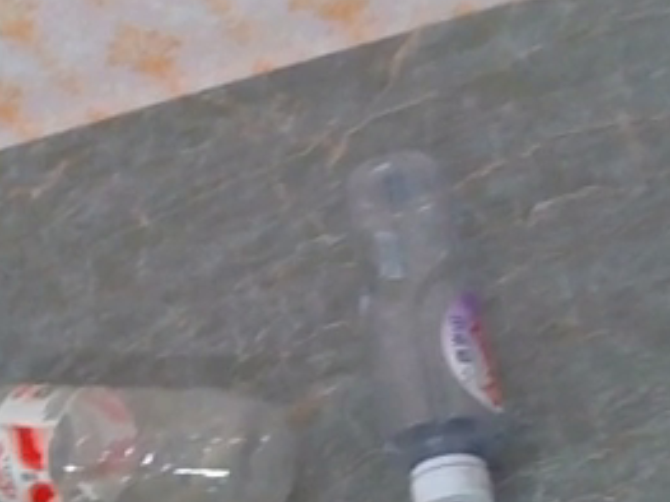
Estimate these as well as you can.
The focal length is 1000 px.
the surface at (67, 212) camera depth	68.1 cm.
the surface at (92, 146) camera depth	70.7 cm.
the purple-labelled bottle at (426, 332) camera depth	43.0 cm.
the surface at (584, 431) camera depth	42.9 cm.
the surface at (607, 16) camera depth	55.1 cm.
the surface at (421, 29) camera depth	61.6 cm.
